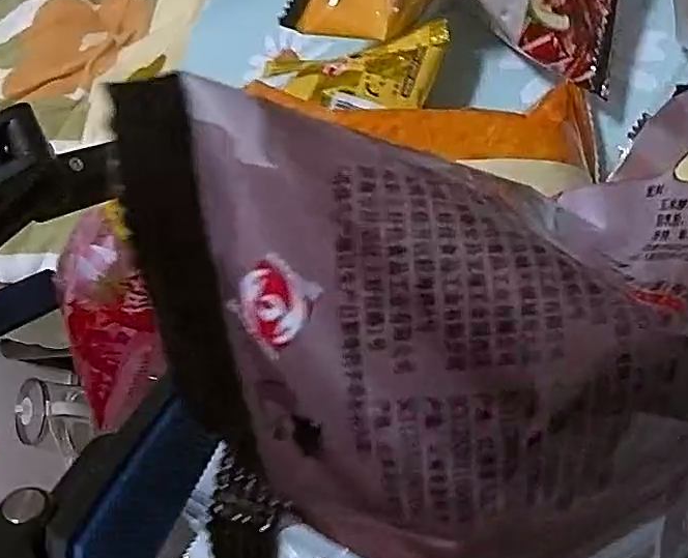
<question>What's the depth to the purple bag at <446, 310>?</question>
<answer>around 7.7 cm</answer>
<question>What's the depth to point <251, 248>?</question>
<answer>around 7.8 cm</answer>
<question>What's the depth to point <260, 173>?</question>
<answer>around 7.7 cm</answer>
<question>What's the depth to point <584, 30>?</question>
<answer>around 18.1 cm</answer>
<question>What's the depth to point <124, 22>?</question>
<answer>around 73.0 cm</answer>
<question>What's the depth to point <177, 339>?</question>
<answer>around 8.2 cm</answer>
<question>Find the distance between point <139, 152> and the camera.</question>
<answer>around 7.4 cm</answer>
